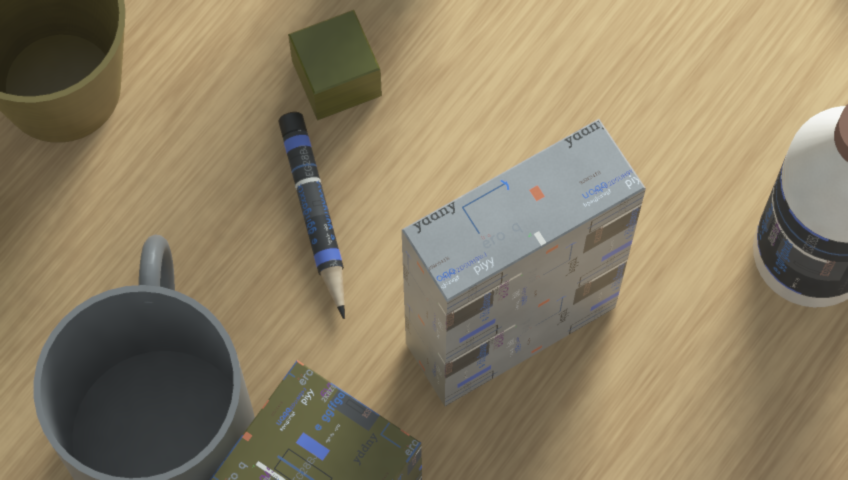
**Range to the marker at 313,205, in centimeters? A rough figure will do. Just the number.**
110

**Range to pixel 753,312, in centimeters? A rough figure will do. Just the number.**
110

**Range to the mug at 142,382, in centimeters? A rough figure will do. Just the number.**
108

**Range to the cube at 335,64, in centimeters? A rough figure will do. Just the number.**
110

**Range to pixel 440,379, in centimeters? A rough figure will do. Just the number.**
105

**Range to pixel 788,37, in centimeters? A rough figure will do. Just the number.**
114

